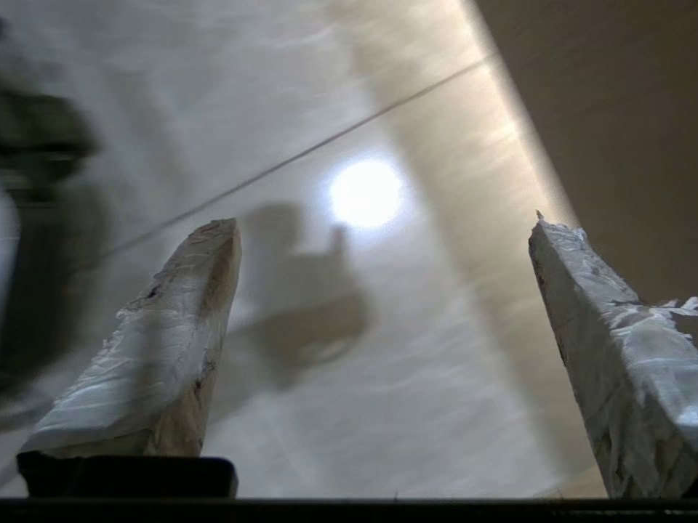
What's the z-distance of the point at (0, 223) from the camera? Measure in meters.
0.345 m
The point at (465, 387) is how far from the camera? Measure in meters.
0.614 m
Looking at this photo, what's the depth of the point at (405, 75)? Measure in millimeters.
572 mm
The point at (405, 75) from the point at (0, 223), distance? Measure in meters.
0.448 m
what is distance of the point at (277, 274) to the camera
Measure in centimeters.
58.6 cm
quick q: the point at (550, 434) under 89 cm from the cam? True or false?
True
